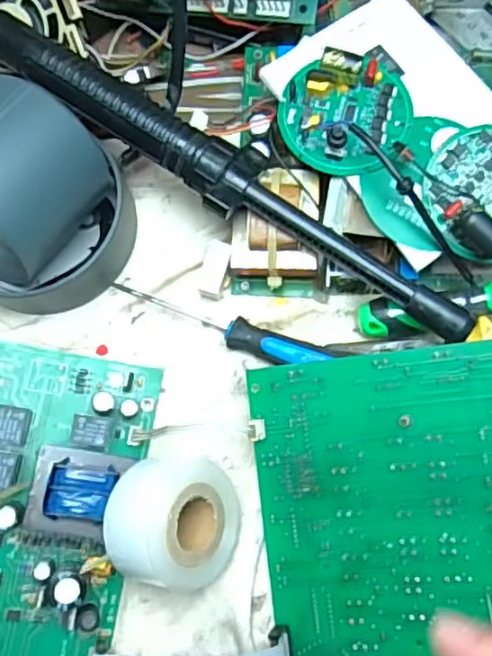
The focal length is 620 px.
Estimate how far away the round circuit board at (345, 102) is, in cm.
32.6
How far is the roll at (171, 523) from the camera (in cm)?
30.1
